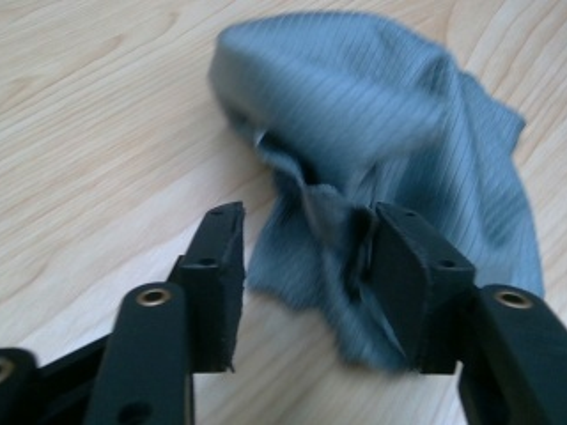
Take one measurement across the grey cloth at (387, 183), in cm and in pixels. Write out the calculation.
Real span ≈ 7.8 cm
Opposite edges: (275, 204), (511, 160)
Span in the image = √((511 − 275)² + (204 − 160)²) = 240 px
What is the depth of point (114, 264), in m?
0.13
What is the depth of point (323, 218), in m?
0.10
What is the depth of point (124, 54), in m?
0.19
